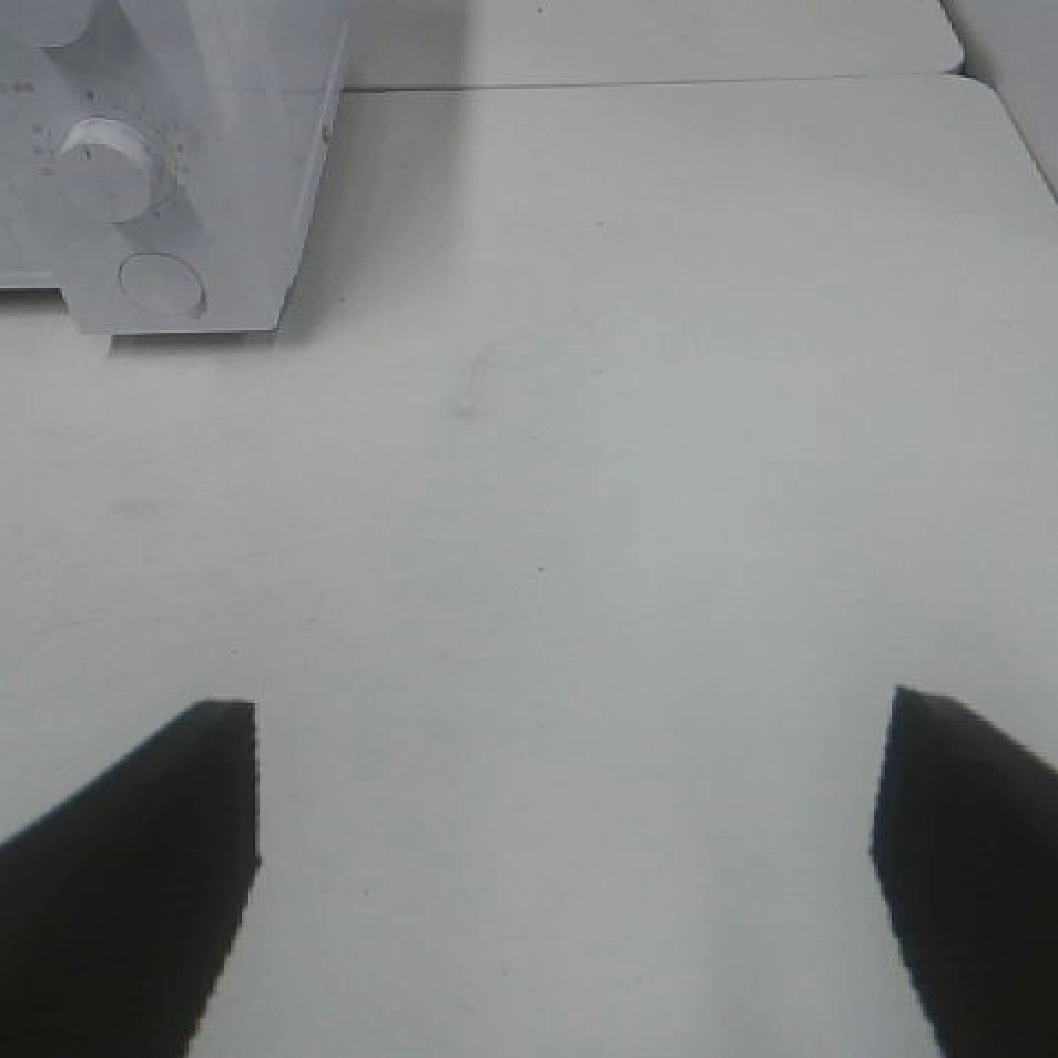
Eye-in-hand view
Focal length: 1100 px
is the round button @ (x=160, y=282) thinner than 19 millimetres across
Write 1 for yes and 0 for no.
0
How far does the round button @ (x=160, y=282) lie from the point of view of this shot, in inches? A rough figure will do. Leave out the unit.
20
